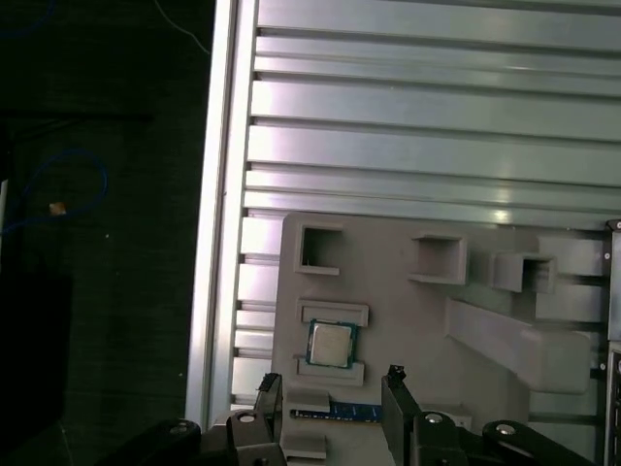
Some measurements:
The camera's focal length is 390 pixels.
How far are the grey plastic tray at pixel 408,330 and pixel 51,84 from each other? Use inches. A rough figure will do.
~55 inches
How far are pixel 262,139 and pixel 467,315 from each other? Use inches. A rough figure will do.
~9 inches
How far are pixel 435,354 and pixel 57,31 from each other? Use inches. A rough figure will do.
~59 inches
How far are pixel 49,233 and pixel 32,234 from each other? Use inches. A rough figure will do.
~2 inches
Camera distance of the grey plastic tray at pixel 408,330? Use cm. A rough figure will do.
Its depth is about 32 centimetres.
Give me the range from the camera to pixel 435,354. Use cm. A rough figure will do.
Depth: 32 centimetres.
